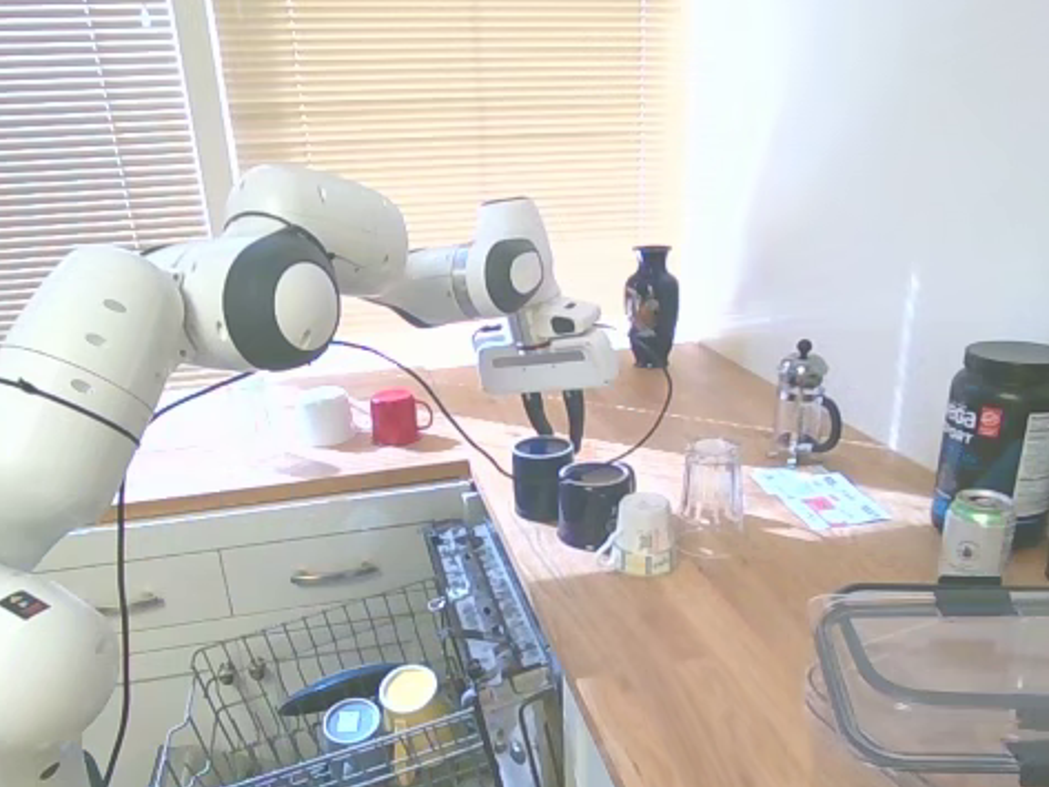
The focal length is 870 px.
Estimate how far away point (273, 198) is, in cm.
73.5
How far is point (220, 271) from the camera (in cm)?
67.3
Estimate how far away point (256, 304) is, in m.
0.656
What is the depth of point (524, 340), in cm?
112.1
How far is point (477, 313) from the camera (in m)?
1.039
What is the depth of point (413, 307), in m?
1.061
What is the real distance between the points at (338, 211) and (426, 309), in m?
0.298
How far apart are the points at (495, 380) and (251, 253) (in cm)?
56.9
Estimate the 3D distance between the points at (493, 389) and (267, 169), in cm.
52.3
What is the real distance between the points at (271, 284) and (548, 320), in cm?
50.2
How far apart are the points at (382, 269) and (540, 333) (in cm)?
32.1
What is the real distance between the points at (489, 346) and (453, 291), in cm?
16.8
